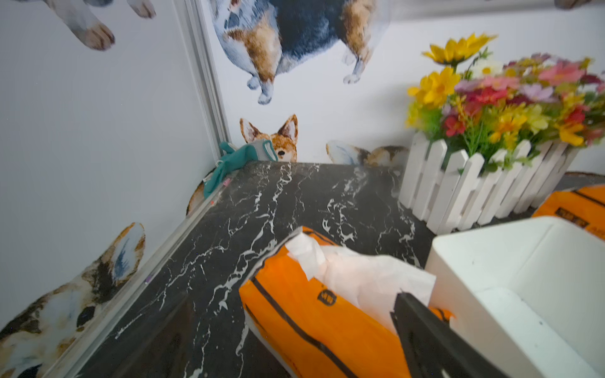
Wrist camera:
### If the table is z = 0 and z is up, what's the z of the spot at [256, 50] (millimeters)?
220 mm.

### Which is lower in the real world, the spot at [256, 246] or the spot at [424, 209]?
The spot at [256, 246].

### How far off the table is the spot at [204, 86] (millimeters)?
171 mm.

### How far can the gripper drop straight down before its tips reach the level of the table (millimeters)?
138 mm.

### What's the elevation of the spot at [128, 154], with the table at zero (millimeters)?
121 mm.

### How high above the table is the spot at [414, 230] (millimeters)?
0 mm.

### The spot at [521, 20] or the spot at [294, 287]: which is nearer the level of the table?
The spot at [294, 287].

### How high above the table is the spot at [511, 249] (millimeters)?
52 mm.

